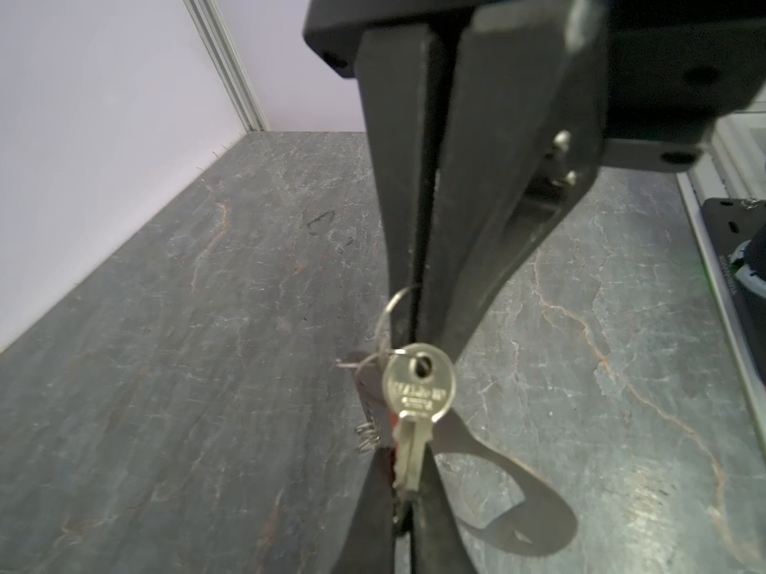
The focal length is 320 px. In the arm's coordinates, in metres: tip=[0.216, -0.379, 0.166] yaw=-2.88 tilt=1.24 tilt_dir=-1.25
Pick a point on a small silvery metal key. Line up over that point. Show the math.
Small silvery metal key: at (419, 390)
Where the gripper would land: (435, 548)
Gap right in the image ≈ 0.012 m (as if seen from straight overhead; perspective puts the point's pixel left of the landing spot)
Gap up in the image ≈ 0.007 m
Image right, in the arm's axes = (cos(yaw), sin(yaw)) = (cos(-2.88), sin(-2.88)) = (-0.966, -0.259)
Image up, in the arm's axes = (-sin(yaw), cos(yaw)) = (0.259, -0.966)
Move = gap right × image right + gap up × image up = 0.012 × (-0.966, -0.259) + 0.007 × (0.259, -0.966) = (-0.010, -0.010) m
Goal = tip + move = (0.216, -0.379) + (-0.010, -0.010) = (0.206, -0.389) m
Length of the move = √((-0.010)² + (-0.010)²) = 0.014 m
Lined up to begin with (within 0.02 m)? 0.014 < 0.02, so yes
